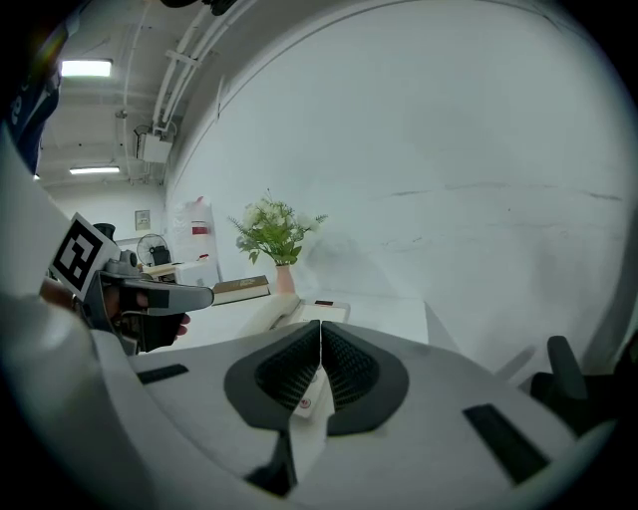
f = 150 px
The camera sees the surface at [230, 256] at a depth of 95 cm.
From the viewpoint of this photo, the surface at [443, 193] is 31 cm away.
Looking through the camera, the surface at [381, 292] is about 44 cm away.
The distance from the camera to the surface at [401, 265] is 40 cm.
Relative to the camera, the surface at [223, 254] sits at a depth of 101 cm.
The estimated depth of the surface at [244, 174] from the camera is 75 cm.
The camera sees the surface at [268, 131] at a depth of 61 cm.
